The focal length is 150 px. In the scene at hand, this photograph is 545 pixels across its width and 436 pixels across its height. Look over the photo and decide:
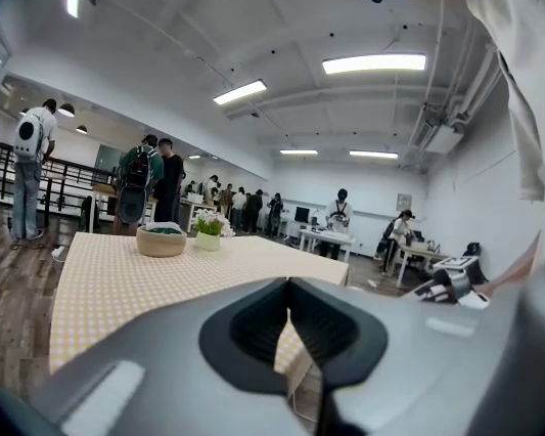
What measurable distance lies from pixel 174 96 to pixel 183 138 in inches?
38.22

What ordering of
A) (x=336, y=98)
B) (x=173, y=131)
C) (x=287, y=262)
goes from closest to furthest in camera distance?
1. (x=287, y=262)
2. (x=336, y=98)
3. (x=173, y=131)

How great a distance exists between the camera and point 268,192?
5778 mm

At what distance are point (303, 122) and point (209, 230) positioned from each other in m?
3.867

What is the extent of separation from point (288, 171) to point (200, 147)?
3.191m

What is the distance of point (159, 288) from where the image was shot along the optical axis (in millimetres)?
348

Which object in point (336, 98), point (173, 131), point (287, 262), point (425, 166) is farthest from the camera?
point (425, 166)

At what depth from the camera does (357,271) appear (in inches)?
117.92

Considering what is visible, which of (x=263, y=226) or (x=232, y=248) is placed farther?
(x=263, y=226)

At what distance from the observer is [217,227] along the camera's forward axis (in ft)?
2.483

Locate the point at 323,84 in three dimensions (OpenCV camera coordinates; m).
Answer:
(0.921, -2.458, 2.149)

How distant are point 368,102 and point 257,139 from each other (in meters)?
3.701

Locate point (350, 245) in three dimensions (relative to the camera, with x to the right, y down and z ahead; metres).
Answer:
(1.169, 0.430, 2.179)

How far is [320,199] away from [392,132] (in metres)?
2.914

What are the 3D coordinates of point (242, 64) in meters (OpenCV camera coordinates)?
(-0.618, -2.848, 2.089)

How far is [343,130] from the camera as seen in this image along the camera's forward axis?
3345 mm

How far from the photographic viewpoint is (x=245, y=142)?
4536 millimetres

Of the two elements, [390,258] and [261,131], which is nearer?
[390,258]

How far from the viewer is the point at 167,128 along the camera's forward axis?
2633 mm

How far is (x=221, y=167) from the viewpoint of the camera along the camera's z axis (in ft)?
17.477

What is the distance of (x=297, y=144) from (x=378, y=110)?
275.4 centimetres

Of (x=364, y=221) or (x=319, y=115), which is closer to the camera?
(x=319, y=115)

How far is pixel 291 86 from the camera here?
2.443m
